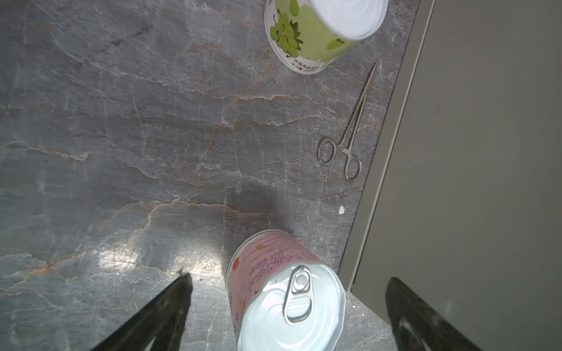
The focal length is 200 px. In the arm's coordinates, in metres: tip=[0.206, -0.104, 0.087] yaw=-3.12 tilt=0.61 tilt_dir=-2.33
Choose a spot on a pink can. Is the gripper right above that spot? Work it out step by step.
Pink can: pixel (261, 261)
Where the gripper would land: (242, 232)
Offset right in the image ≈ 0.002 m
Offset up in the image ≈ -0.007 m
Image right, in the arm's axes = (cos(yaw), sin(yaw)) = (cos(-3.12), sin(-3.12)) = (-1.000, -0.022)
Image up, in the arm's axes = (-sin(yaw), cos(yaw)) = (0.022, -1.000)
Move = offset right × image right + offset up × image up = 0.002 × (-1.000, -0.022) + (-0.007) × (0.022, -1.000) = (-0.002, 0.007) m
Goal = tip + move = (0.206, -0.104) + (-0.002, 0.007) = (0.204, -0.097) m
Length of the move = √((-0.002)² + 0.007²) = 0.007 m
Lined up (within 0.02 m)? 0.007 < 0.02, so yes
